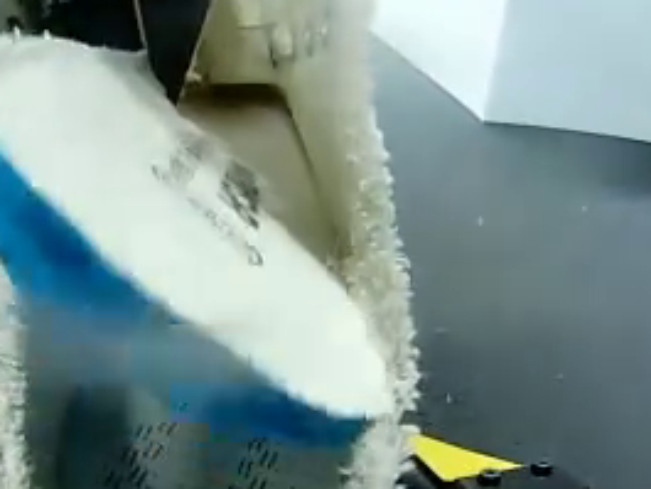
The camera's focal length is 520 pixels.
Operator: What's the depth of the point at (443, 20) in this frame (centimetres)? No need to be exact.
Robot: 37
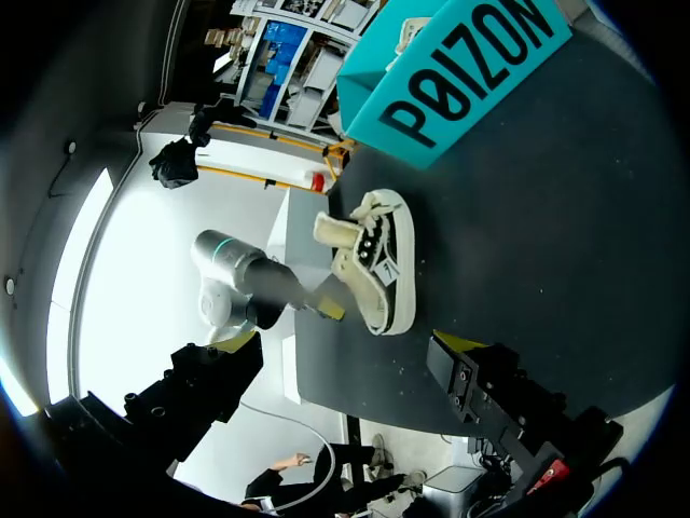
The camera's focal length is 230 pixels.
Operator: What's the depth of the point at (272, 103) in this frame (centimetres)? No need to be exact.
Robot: 189
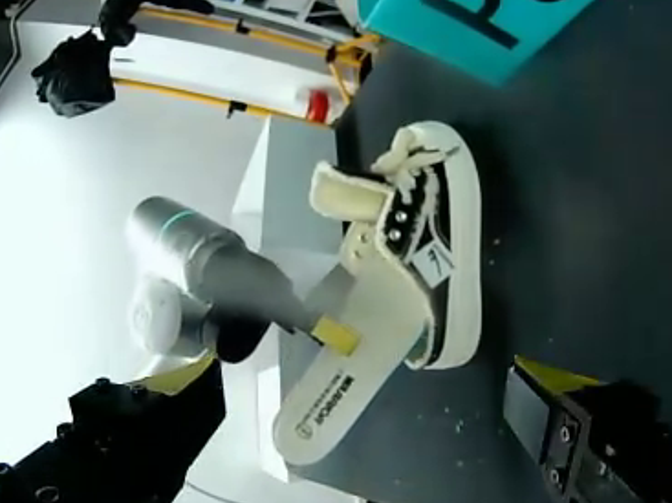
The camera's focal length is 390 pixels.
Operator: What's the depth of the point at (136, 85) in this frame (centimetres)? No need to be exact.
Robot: 145
